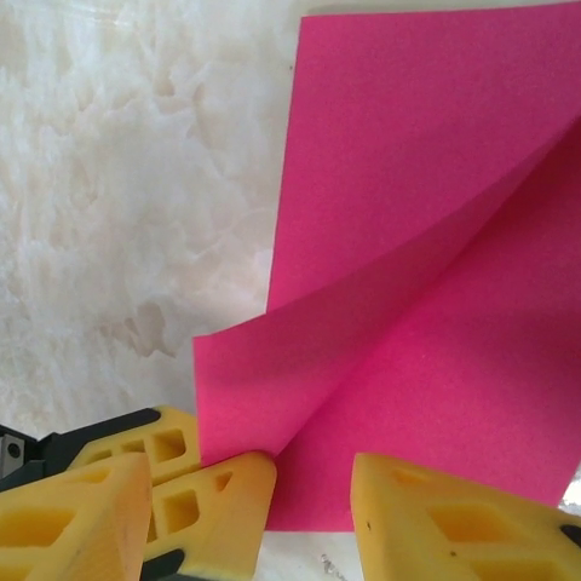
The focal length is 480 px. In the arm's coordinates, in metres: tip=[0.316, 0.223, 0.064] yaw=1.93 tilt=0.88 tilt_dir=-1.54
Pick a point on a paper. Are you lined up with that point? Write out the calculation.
Paper: pixel (447, 327)
Where the gripper would land if lowered vertically: (398, 401)
Error right in the picture ≈ 0.012 m
Error up in the picture ≈ 0.023 m
Picture right, in the arm's axes = (cos(yaw), sin(yaw)) = (cos(1.93), sin(1.93)) = (-0.352, 0.936)
Picture up, in the arm's axes = (-sin(yaw), cos(yaw)) = (-0.936, -0.352)
Move = error right * picture right + error up * picture up = 0.012 * (-0.352, 0.936) + 0.023 * (-0.936, -0.352) = (-0.026, 0.003) m
Goal = tip + move = (0.316, 0.223) + (-0.026, 0.003) = (0.290, 0.226) m
Length of the move = sqrt((-0.026)^2 + 0.003^2) = 0.026 m
Lined up (within 0.02 m)? 0.026 >= 0.02, so no
